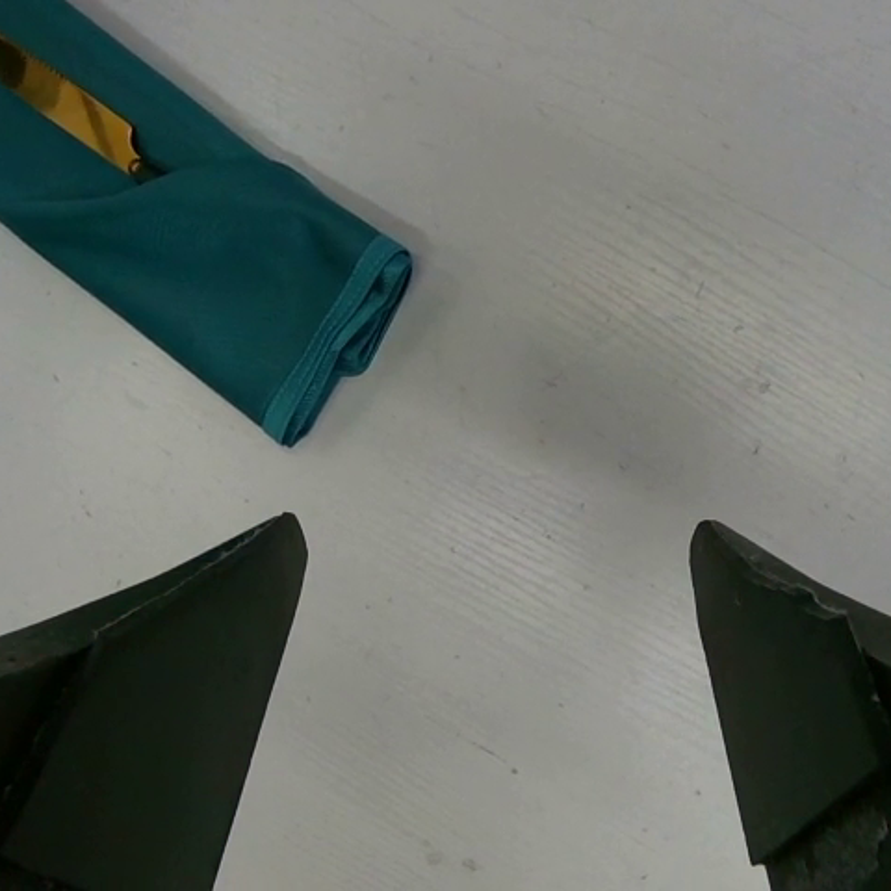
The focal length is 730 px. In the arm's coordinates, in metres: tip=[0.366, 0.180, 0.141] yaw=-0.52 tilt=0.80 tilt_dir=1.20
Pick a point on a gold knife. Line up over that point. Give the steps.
Gold knife: at (69, 106)
Spot straight below the gripper: (562, 469)
Offset right in the image ≈ -0.186 m
Offset up in the image ≈ 0.136 m
Image right, in the arm's axes = (cos(yaw), sin(yaw)) = (cos(-0.52), sin(-0.52)) = (0.868, -0.497)
Image up, in the arm's axes = (-sin(yaw), cos(yaw)) = (0.497, 0.868)
Move = offset right × image right + offset up × image up = -0.186 × (0.868, -0.497) + 0.136 × (0.497, 0.868) = (-0.094, 0.210) m
Target = tip + move = (0.366, 0.180) + (-0.094, 0.210) = (0.272, 0.390) m
Length of the move = √((-0.094)² + 0.210²) = 0.230 m
Lined up before the move (within 0.02 m)? 0.230 ≥ 0.02, so no
